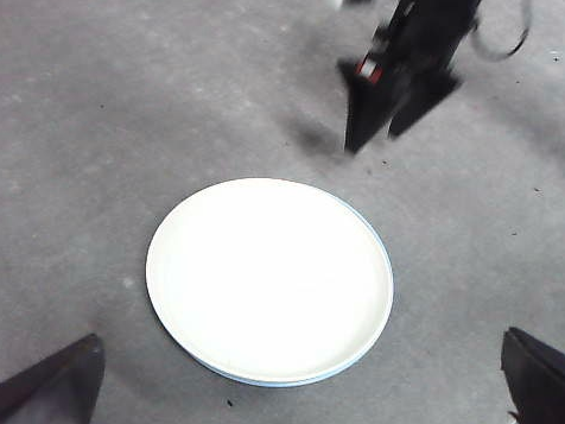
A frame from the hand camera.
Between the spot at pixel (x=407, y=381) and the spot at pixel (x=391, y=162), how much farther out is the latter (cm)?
14.8 cm

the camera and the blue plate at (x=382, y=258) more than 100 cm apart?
no

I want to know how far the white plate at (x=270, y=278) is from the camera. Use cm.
47.8 cm

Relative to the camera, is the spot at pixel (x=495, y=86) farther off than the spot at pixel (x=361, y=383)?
yes

